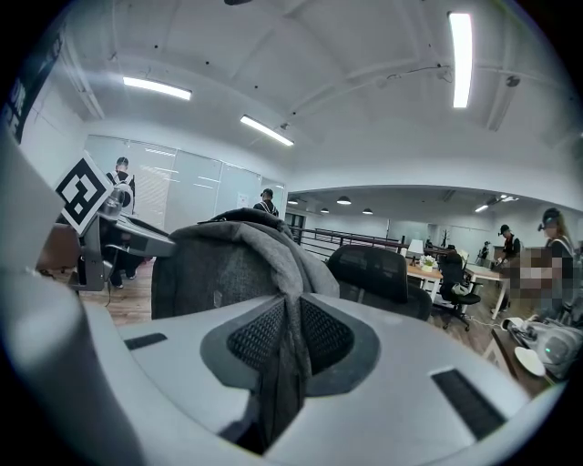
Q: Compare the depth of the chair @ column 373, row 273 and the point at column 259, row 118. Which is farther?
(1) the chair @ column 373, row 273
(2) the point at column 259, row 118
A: 2
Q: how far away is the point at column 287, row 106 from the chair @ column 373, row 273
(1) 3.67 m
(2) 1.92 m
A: 1
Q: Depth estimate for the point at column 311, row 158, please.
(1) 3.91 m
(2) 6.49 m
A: 1
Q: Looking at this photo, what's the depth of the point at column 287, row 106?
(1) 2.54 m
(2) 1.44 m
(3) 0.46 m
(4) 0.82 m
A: 1
